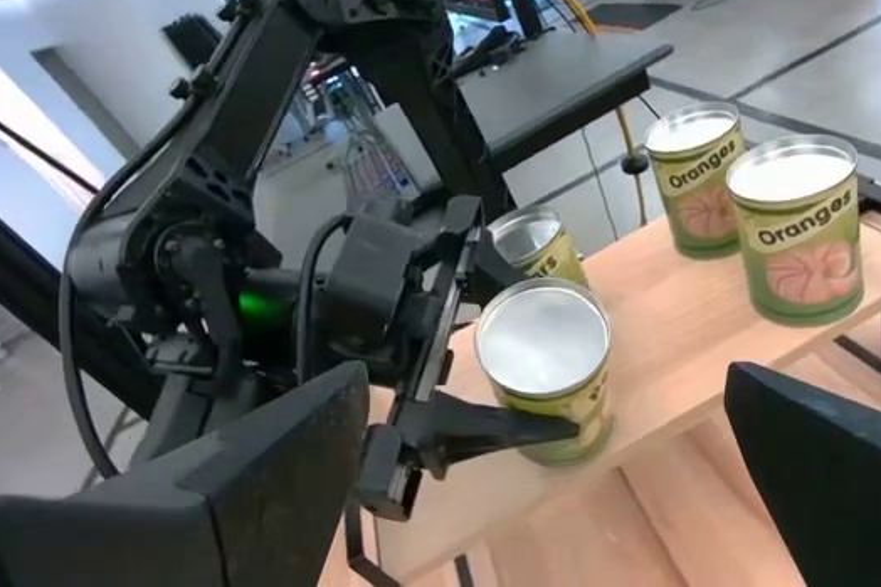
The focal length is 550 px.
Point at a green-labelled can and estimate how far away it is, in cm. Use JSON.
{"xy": [794, 182], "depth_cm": 30.0}
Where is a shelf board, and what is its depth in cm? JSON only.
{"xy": [688, 327], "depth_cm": 38.5}
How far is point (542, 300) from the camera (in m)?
0.294
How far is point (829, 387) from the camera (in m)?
0.466
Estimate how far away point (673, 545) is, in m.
0.421
